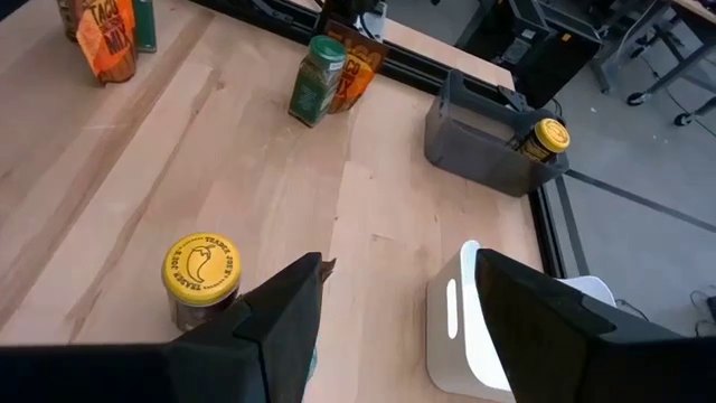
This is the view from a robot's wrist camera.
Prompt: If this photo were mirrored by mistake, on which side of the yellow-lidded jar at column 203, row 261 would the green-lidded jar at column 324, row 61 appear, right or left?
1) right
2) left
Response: 2)

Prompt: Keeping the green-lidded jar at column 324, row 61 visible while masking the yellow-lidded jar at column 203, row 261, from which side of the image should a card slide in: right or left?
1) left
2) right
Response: 1)

